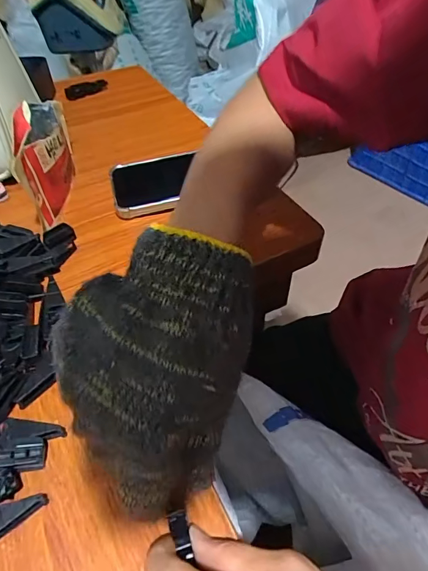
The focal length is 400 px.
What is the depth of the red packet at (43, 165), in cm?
40.6
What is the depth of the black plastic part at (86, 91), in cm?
60.5
